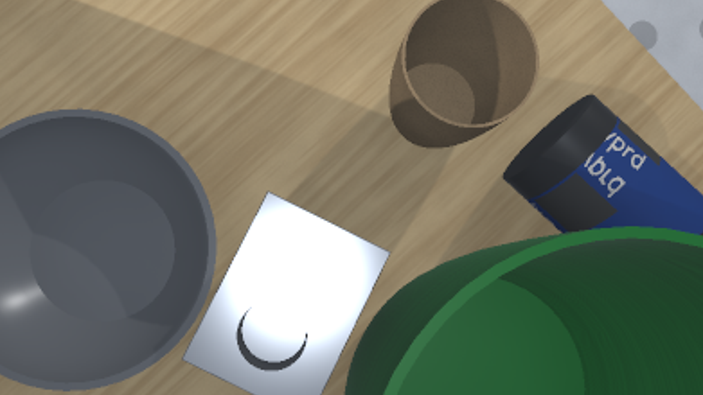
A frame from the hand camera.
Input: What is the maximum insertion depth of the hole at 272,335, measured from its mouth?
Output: Approximately 2 cm
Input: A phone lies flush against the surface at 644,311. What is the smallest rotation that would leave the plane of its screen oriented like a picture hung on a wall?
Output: Approximately 5 degrees
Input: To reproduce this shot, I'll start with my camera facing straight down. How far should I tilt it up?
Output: Approximately 10 degrees
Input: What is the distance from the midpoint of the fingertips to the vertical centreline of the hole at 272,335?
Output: Approximately 3 cm
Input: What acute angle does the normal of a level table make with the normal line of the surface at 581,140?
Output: Approximately 10 degrees
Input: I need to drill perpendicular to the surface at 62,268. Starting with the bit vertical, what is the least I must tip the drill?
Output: Approximately 0 degrees
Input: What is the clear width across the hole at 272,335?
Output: Approximately 3 cm
